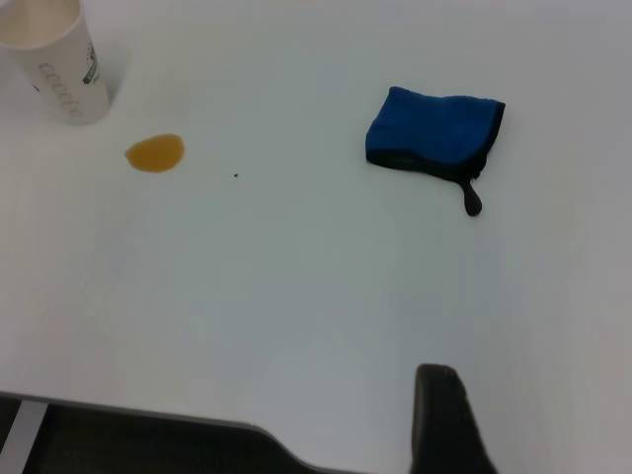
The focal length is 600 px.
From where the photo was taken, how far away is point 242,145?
0.623m

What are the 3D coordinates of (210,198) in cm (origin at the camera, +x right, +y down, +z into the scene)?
(-9.8, -4.2, 58.9)

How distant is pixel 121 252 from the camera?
56.4 cm

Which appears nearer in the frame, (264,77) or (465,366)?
(465,366)

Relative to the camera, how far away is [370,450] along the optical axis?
0.453 metres

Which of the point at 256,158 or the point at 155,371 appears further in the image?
the point at 256,158

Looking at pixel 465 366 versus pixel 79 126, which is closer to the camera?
pixel 465 366

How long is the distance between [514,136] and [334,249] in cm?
22.1

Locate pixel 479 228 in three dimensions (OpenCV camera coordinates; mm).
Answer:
(154, -12, 549)

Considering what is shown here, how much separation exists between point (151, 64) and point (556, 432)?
0.561 m

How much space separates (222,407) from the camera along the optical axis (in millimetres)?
479

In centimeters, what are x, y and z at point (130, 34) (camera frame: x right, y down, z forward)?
(-21.6, -25.1, 72.9)

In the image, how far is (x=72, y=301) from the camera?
1.769ft

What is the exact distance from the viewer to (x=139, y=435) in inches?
20.24

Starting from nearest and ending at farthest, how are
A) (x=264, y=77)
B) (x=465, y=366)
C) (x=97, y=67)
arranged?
(x=465, y=366), (x=97, y=67), (x=264, y=77)

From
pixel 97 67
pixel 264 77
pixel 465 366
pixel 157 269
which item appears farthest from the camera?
pixel 264 77

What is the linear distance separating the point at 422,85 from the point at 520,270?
23.9 cm

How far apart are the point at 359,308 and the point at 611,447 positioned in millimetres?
213

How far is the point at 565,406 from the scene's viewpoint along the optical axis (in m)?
0.461

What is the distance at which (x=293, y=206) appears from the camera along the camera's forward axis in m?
0.577

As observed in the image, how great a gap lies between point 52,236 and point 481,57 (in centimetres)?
48.5

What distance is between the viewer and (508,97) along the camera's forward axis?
2.072ft

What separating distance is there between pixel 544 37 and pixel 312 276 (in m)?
0.392
